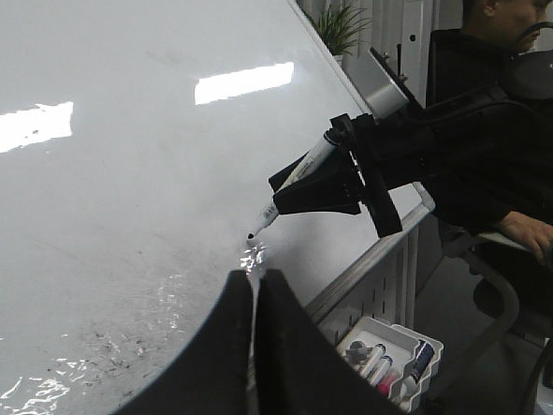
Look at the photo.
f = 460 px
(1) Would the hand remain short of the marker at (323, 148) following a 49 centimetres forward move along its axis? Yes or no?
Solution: no
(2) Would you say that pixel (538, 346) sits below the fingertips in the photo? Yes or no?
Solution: Yes.
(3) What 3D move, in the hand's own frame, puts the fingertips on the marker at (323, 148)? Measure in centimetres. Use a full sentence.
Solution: The TCP reaches the marker at (323, 148) after a tool-frame translation of 6.4 centimetres to the right, 5.0 centimetres down and 28.4 centimetres forward.
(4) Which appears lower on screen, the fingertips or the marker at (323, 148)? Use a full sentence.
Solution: The fingertips are lower in the shot.
